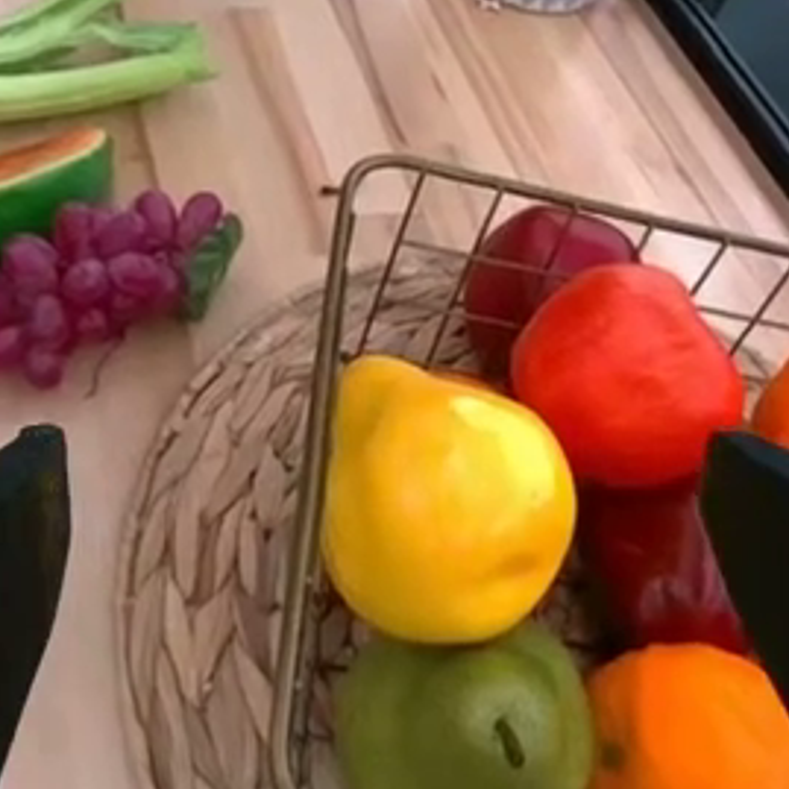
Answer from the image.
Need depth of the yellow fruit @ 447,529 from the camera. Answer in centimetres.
25.1 cm
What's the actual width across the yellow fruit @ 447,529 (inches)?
2.7 in
